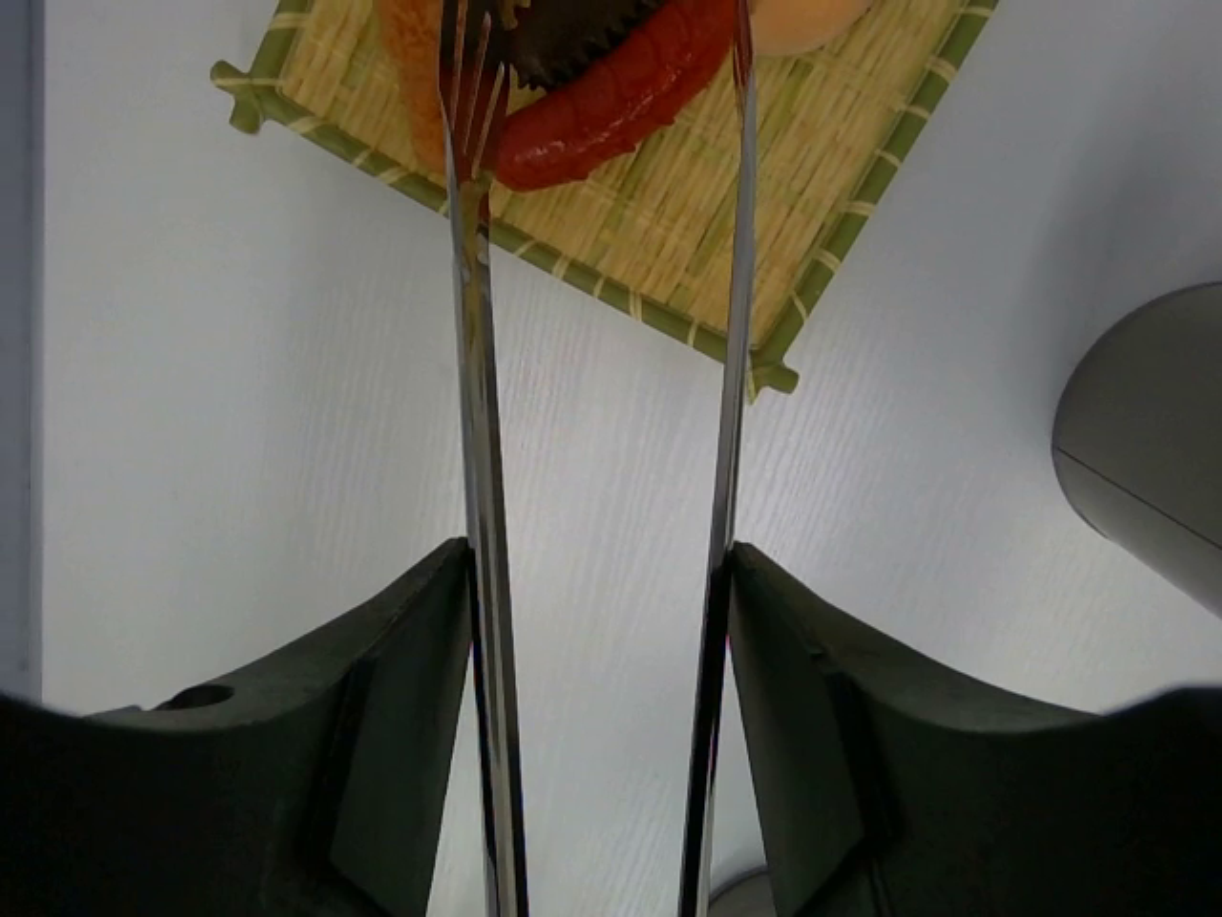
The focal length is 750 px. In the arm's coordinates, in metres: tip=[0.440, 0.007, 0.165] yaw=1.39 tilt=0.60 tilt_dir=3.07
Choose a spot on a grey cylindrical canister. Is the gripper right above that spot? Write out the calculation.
Grey cylindrical canister: pixel (1138, 415)
Where the gripper would land: (638, 411)
Offset right in the picture ≈ 0.163 m
Offset up in the picture ≈ 0.014 m
Picture right, in the arm's axes = (cos(yaw), sin(yaw)) = (cos(1.39), sin(1.39)) = (0.180, 0.984)
Picture up, in the arm's axes = (-sin(yaw), cos(yaw)) = (-0.984, 0.180)
Move = offset right * picture right + offset up * picture up = 0.163 * (0.180, 0.984) + 0.014 * (-0.984, 0.180) = (0.016, 0.163) m
Target = tip + move = (0.440, 0.007) + (0.016, 0.163) = (0.456, 0.170) m
Length of the move = sqrt(0.016^2 + 0.163^2) = 0.164 m
Lined up (within 0.02 m)? 0.164 >= 0.02, so no
